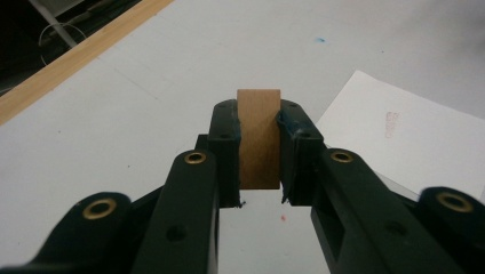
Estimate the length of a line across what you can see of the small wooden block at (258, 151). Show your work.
Physical size ≈ 3.9 cm
Edge pixels: (258, 90), (258, 188)
Apparent size = 188 − 90 = 98 px
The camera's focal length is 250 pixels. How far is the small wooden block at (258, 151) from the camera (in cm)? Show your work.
Distance from the camera = focal length × physical size ÷ apparent size = 250 × 3.9 ÷ 98 = 9.9 cm
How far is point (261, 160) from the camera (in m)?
0.10
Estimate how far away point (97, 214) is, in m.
0.06
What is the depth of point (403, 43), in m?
0.30
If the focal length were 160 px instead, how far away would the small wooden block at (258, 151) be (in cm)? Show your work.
Distance from the camera = focal length × physical size ÷ apparent size = 160 × 3.9 ÷ 98 = 6.4 cm
